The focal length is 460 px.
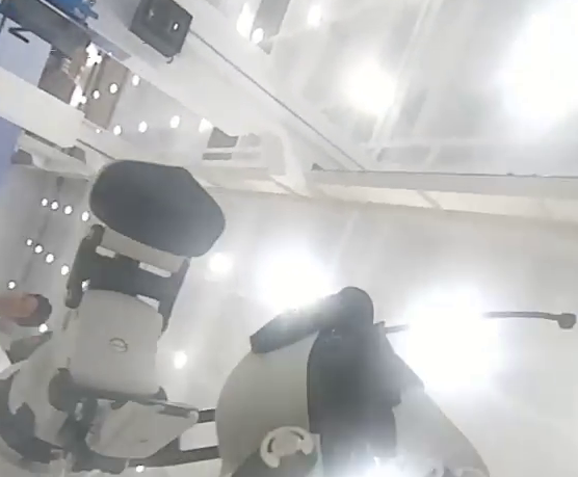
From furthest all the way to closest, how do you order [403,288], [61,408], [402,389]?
[403,288] > [61,408] > [402,389]

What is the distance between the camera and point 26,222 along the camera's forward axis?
6991 millimetres

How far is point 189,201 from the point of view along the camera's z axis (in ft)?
0.747

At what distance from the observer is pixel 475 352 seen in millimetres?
3911

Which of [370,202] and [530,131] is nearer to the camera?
[530,131]

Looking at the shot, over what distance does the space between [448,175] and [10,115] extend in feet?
16.712

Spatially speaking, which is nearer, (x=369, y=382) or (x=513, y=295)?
(x=369, y=382)

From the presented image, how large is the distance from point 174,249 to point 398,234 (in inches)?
198.53

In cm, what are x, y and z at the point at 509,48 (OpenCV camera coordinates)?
(193.4, -157.3, 423.3)

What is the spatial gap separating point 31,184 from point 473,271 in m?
5.783

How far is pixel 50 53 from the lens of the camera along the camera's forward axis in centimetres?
666.4

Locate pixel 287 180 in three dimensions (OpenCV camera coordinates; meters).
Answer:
(0.034, -0.665, 6.508)

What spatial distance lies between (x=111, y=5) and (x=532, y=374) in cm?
586.1

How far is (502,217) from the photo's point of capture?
421.8cm

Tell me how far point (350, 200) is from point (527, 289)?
254.9 centimetres

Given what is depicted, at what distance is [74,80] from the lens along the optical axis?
6971 millimetres

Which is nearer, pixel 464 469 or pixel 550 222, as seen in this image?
pixel 464 469

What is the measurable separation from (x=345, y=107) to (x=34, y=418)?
6013 mm

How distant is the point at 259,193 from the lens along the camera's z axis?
7.063 metres

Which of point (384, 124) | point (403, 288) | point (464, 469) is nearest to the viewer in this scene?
point (464, 469)

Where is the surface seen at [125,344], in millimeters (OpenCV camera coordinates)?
(-75, 52, 225)

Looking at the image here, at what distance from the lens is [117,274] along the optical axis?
0.237 meters

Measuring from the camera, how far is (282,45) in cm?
698.5
